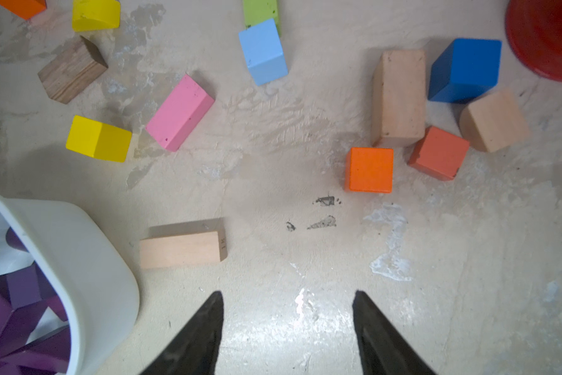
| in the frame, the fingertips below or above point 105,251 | Below. |
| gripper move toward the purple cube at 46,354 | Left: 20.7cm / down: 11.1cm / forward: 3.7cm. |
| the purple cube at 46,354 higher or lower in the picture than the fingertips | Lower. |
